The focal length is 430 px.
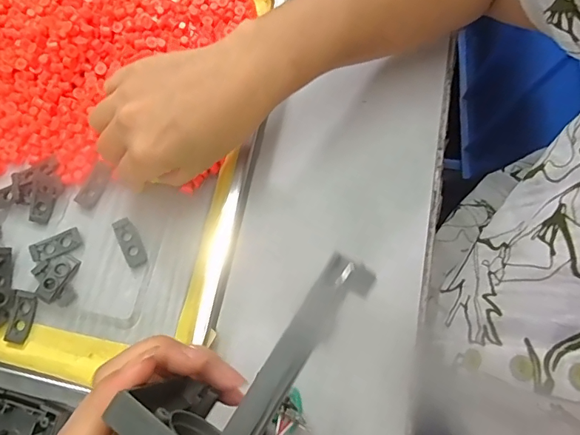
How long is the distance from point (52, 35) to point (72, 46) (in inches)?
0.91

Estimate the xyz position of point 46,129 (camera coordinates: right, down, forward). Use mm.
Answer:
(-179, -65, 306)

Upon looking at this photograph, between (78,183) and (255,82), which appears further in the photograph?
(78,183)

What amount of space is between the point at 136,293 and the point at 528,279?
243 millimetres

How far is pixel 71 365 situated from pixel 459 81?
2.566 feet

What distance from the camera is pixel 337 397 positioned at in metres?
0.29

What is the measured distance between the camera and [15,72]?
0.31 m

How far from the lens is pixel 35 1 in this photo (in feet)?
1.11

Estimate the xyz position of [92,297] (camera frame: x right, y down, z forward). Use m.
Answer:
(-0.136, 0.055, 0.288)

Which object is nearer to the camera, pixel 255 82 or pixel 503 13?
pixel 255 82

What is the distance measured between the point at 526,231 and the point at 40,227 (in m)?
0.32

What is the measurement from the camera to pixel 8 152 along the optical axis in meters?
0.31

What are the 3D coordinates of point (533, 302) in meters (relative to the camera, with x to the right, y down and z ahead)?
(0.132, 0.046, 0.250)

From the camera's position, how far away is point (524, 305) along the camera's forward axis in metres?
0.25

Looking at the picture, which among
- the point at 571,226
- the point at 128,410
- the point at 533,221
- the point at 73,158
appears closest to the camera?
the point at 128,410

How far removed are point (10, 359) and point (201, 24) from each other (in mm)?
280

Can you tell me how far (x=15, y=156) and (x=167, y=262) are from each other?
0.459ft

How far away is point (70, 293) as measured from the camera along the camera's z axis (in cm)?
28.6

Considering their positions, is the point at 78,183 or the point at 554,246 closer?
the point at 554,246

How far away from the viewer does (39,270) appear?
28.7cm

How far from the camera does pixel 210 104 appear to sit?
24.6 cm

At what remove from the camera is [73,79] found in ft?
1.05

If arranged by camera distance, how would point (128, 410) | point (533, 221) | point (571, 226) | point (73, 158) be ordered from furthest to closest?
point (73, 158) → point (533, 221) → point (571, 226) → point (128, 410)
